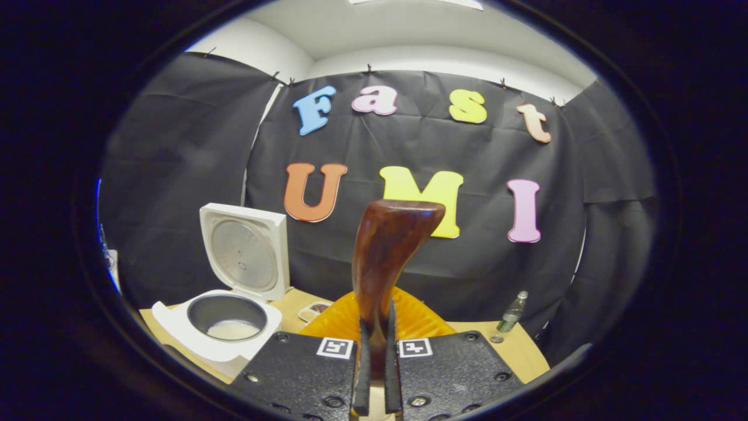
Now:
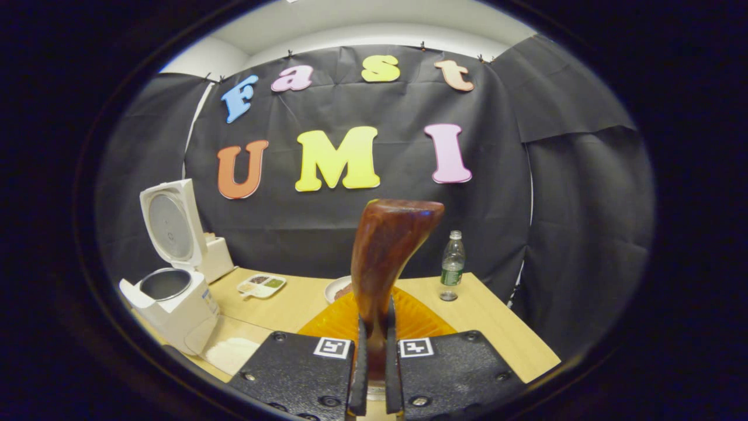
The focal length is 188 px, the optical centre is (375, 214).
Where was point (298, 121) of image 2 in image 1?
[382, 151]
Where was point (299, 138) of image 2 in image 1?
[382, 171]
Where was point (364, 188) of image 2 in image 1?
[444, 238]
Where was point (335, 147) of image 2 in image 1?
[420, 190]
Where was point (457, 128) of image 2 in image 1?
[536, 186]
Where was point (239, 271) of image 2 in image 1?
[294, 292]
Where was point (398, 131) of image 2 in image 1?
[483, 182]
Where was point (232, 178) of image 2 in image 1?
[302, 197]
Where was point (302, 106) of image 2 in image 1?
[387, 135]
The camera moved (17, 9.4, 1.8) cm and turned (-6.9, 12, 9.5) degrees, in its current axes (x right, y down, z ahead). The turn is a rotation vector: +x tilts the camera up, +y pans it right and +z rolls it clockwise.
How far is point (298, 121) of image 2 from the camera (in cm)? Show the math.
In image 1: (382, 151)
Lens distortion: too large to triangulate
Depth by eye ≈ 68.7 cm
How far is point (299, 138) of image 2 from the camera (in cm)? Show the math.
In image 1: (382, 171)
Lens distortion: too large to triangulate
Depth by eye ≈ 69.5 cm
